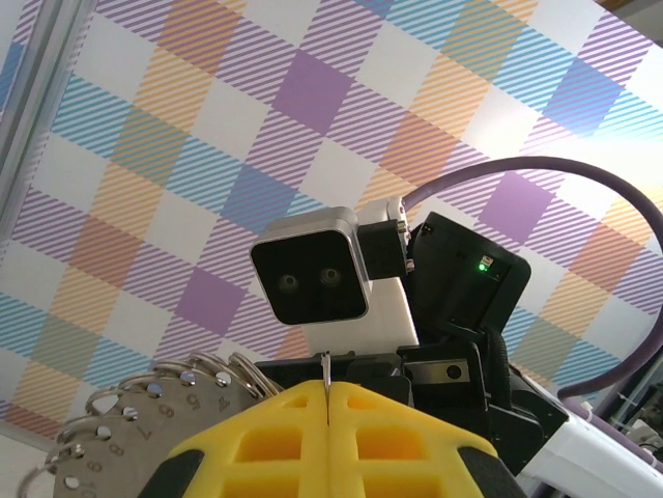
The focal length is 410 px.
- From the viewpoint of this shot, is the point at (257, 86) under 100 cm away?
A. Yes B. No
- A
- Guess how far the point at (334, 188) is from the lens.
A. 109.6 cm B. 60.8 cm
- B
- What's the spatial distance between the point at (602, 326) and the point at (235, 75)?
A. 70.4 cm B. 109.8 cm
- A
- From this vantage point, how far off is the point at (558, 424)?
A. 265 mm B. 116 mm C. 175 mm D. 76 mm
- A
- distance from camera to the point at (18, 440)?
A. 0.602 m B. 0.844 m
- A
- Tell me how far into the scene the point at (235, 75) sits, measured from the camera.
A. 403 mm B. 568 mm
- B
